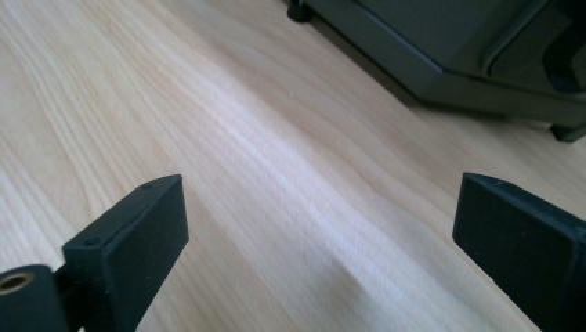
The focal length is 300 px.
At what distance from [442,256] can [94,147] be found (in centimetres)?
18.8

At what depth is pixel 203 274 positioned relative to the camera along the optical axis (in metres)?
0.126

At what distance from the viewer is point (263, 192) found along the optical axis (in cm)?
15.5

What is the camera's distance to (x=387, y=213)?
169 mm

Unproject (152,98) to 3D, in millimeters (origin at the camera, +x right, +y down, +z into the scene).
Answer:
(-78, -37, 167)

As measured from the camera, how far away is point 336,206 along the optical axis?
162 mm

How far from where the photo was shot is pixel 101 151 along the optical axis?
0.143m

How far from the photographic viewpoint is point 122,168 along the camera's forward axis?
5.54 inches

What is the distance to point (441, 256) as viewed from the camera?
164mm

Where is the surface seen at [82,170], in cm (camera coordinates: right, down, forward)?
(-9.6, 0.2, 13.6)

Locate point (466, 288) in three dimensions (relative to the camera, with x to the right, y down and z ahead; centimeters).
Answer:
(9.2, 6.5, 15.8)

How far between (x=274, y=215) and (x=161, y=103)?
8.9 centimetres

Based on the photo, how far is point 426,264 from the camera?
0.158 meters

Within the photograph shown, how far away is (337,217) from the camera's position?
0.521 ft
